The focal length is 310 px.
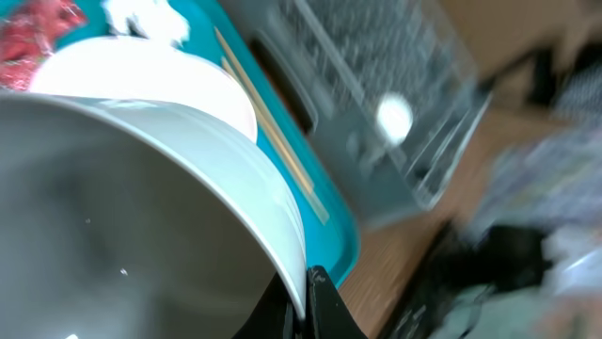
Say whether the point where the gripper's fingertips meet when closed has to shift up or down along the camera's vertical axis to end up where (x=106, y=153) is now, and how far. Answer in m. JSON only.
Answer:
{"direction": "up", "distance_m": 0.040}

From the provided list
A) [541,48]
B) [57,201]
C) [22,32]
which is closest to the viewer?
[57,201]

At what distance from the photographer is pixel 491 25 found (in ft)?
2.49

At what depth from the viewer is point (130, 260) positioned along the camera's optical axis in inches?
5.36

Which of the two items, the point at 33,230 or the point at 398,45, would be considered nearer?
the point at 33,230

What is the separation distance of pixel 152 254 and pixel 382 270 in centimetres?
36.4

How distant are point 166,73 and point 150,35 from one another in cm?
3.8

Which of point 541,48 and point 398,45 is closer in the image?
point 541,48

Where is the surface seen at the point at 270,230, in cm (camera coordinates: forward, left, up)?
(7.5, 0.8, -1.5)

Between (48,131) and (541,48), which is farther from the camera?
(541,48)

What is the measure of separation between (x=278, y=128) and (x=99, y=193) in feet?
0.93

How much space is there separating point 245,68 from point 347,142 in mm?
163

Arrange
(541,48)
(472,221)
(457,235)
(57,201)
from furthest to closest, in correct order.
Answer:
1. (472,221)
2. (457,235)
3. (541,48)
4. (57,201)

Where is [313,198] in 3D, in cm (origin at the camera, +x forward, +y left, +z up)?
(39.4, -1.5, -3.5)

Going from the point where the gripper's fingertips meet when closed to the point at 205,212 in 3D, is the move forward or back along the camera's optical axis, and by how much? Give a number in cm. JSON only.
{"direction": "forward", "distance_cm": 3.7}

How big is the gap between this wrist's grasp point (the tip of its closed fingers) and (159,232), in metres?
0.08

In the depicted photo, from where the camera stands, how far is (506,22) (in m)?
0.74

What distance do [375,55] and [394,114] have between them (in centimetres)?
22.2

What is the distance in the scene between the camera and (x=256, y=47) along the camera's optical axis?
41.9 centimetres

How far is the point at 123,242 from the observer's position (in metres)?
0.13

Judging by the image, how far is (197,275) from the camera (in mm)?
141

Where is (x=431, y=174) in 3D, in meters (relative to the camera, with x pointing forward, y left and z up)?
(0.473, -0.201, -0.006)

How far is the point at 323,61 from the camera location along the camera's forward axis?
375mm

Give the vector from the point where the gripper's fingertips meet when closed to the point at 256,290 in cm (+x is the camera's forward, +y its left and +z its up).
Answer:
(3.7, 1.9, -1.8)

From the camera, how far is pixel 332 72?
1.221ft

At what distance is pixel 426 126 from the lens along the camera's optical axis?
1.937 ft

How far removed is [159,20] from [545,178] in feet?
3.47
